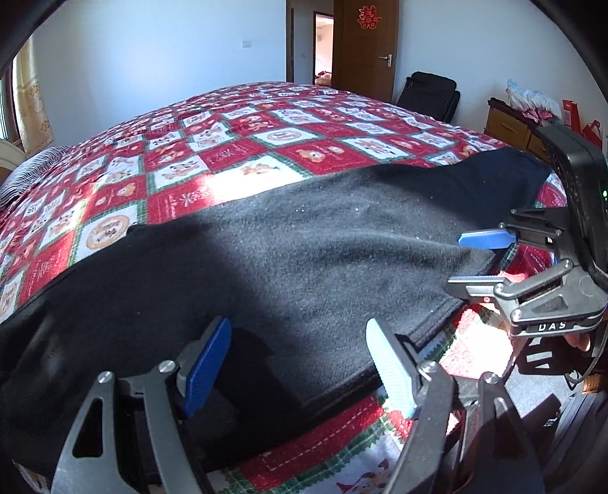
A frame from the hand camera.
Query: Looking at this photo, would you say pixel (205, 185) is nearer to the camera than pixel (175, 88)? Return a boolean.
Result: True
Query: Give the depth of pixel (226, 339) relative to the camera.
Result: 10.0 cm.
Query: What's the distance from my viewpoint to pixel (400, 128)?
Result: 41.6 cm.
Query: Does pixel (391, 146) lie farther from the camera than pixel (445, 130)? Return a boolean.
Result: False
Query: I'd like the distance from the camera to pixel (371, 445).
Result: 9.3 cm.
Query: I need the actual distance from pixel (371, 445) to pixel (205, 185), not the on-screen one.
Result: 26.9 cm.
